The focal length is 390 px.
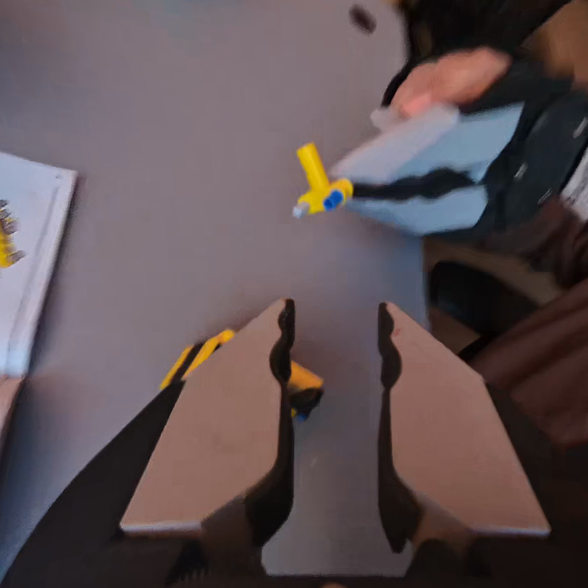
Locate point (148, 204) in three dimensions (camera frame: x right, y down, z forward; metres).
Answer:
(-0.087, -0.052, 0.259)

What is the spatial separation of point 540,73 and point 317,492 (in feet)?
0.814

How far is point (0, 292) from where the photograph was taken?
7.87 inches

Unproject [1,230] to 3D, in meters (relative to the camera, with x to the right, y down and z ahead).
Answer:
(-0.142, -0.029, 0.215)

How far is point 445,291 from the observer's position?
1.431ft

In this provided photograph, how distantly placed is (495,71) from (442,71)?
0.029m

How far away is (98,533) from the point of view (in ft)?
0.203

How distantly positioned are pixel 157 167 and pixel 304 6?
279 millimetres

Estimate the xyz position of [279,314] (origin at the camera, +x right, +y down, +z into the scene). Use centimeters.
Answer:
(-0.4, 0.7, 12.2)

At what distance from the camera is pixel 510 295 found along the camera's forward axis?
46.0cm

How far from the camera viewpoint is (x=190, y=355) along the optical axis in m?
0.207

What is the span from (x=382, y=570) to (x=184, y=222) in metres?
0.251

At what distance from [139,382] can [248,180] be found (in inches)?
6.53

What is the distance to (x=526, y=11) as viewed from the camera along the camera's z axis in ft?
2.874

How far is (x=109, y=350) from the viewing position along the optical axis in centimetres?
21.2

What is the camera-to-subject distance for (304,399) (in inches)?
7.66

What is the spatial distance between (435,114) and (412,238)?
0.188m

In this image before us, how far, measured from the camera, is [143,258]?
9.52 inches
